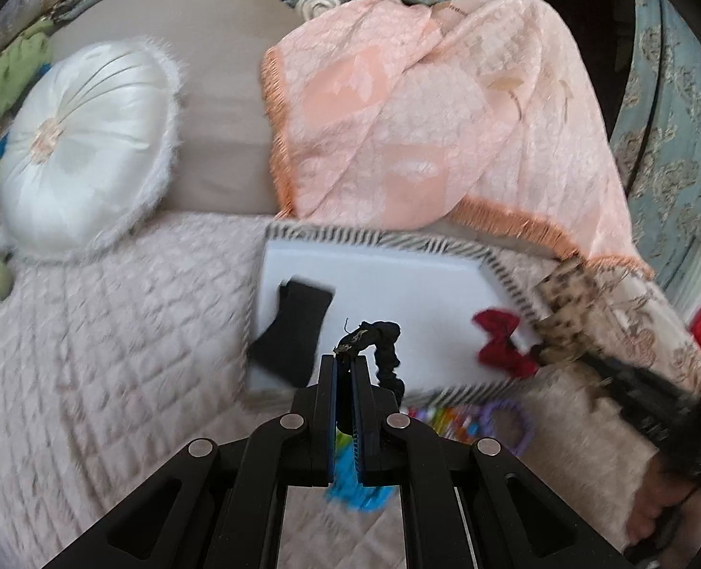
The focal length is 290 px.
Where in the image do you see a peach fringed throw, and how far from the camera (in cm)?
[416, 113], 39.3 cm

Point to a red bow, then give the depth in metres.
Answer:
(502,346), 0.288 metres

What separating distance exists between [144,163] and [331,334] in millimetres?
325

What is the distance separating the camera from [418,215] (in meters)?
0.45

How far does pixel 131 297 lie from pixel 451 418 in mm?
346

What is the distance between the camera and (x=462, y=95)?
399 millimetres

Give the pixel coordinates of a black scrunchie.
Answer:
(383,355)

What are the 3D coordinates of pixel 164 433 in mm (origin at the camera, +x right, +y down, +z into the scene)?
(-142, 113, 170)

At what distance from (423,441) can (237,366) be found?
8.08 inches

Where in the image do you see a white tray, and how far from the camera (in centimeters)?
(392,279), 36.2 centimeters

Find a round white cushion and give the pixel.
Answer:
(87, 146)

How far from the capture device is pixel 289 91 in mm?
368

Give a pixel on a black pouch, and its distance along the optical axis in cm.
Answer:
(292, 332), 23.0 cm

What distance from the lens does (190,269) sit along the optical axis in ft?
1.05

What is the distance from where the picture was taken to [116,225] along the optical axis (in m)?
0.29

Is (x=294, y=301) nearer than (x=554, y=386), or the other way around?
(x=294, y=301)

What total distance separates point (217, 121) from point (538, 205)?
1.892 feet

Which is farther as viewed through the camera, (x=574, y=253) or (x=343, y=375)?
(x=574, y=253)

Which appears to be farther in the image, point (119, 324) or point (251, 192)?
point (251, 192)

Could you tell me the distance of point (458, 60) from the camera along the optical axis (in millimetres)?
415

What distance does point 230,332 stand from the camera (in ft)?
0.86

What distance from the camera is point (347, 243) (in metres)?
0.38

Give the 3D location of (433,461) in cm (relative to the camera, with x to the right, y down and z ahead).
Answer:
(2.1, 4.4, 6.2)
